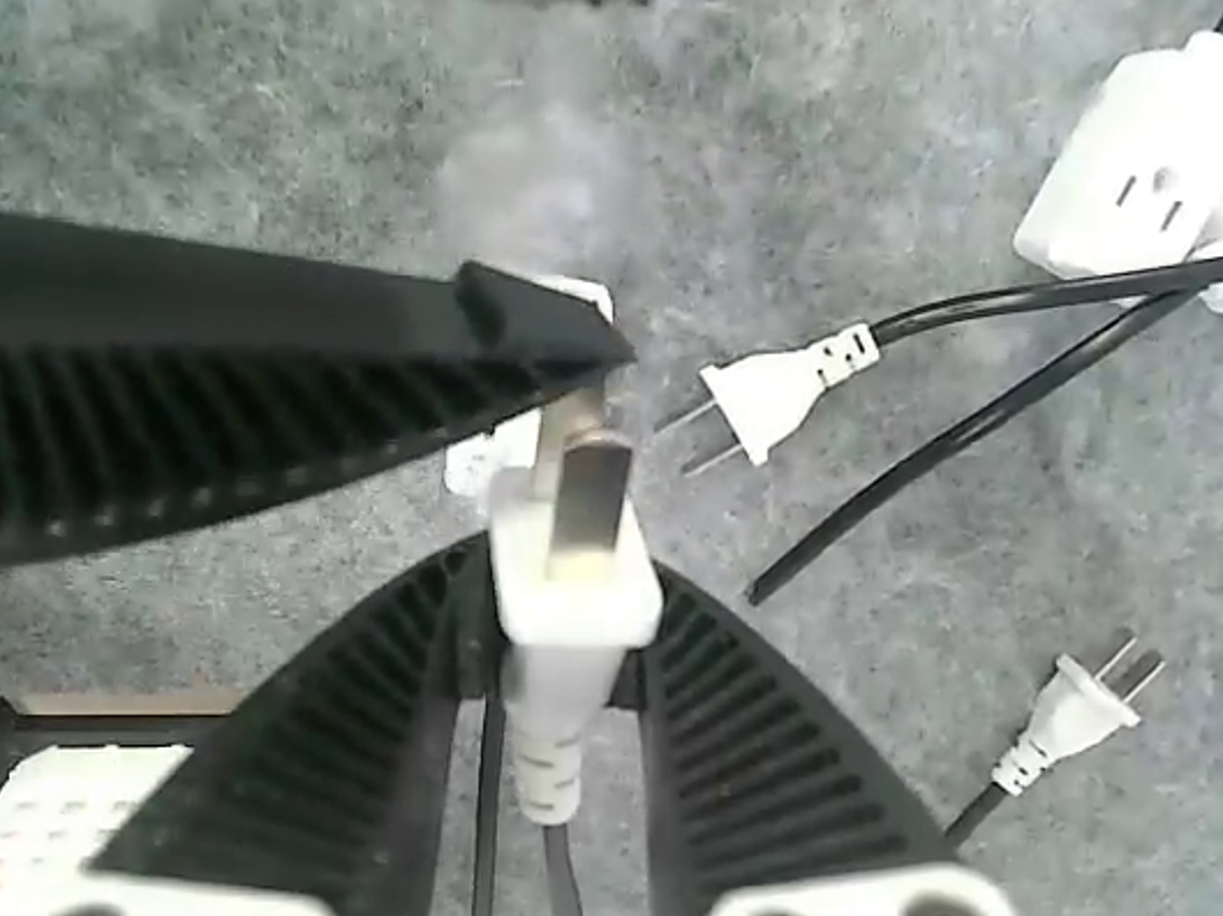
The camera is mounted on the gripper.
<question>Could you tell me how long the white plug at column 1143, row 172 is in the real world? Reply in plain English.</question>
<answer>Around 2.3 inches long.</answer>
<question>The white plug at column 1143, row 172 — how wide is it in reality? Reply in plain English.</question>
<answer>I'd estimate 1.3 inches.</answer>
